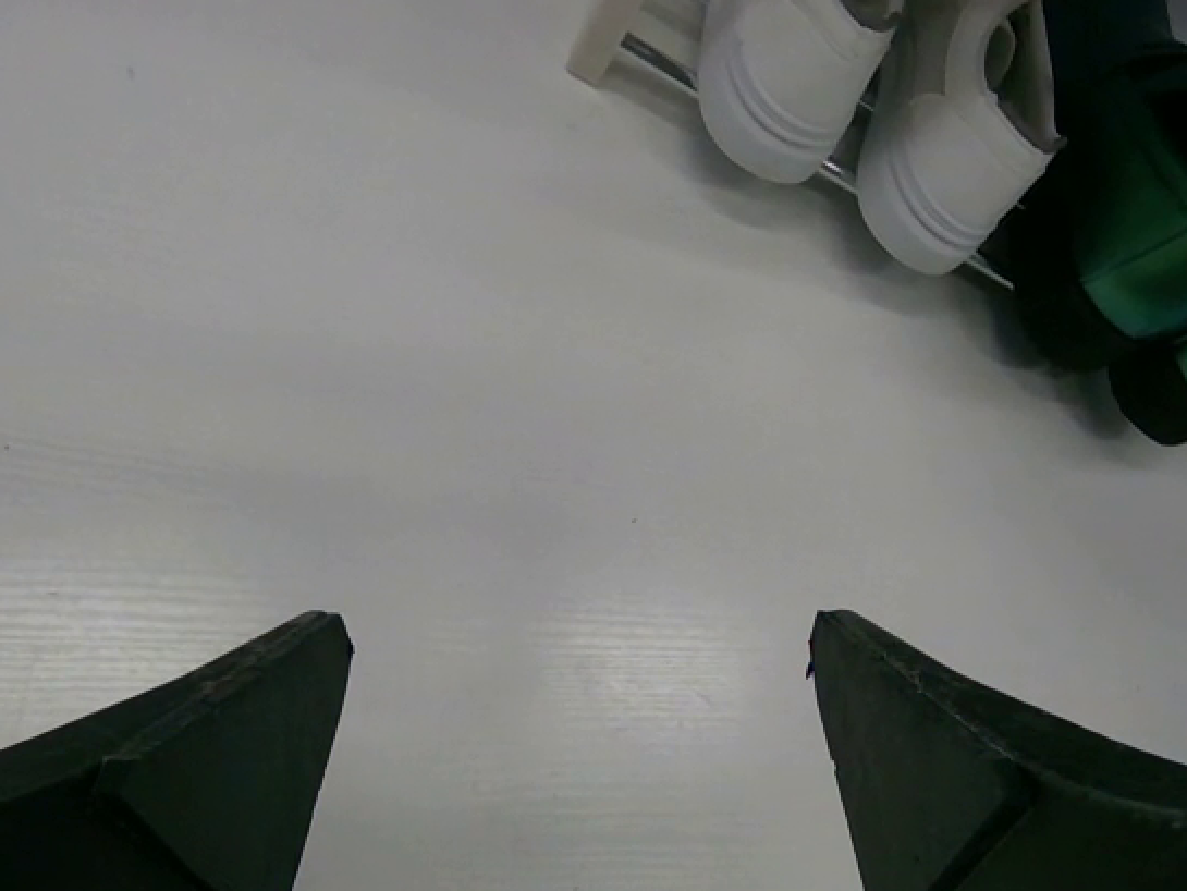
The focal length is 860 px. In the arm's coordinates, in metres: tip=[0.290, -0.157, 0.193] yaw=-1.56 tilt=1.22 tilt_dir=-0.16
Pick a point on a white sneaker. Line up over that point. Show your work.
White sneaker: at (787, 66)
Going straight down, the gripper lands at: (389, 715)
Gap right in the picture ≈ 0.131 m
Gap up in the picture ≈ 0.264 m
Picture right, in the arm's axes = (cos(yaw), sin(yaw)) = (cos(-1.56), sin(-1.56)) = (0.011, -1.000)
Picture up, in the arm's axes = (-sin(yaw), cos(yaw)) = (1.000, 0.011)
Move = gap right × picture right + gap up × picture up = 0.131 × (0.011, -1.000) + 0.264 × (1.000, 0.011) = (0.265, -0.128) m
Target = tip + move = (0.290, -0.157) + (0.265, -0.128) = (0.555, -0.285) m
Length of the move = √(0.265² + (-0.128)²) = 0.294 m
Lined up before moving (within 0.02 m)? 0.294 ≥ 0.02, so no
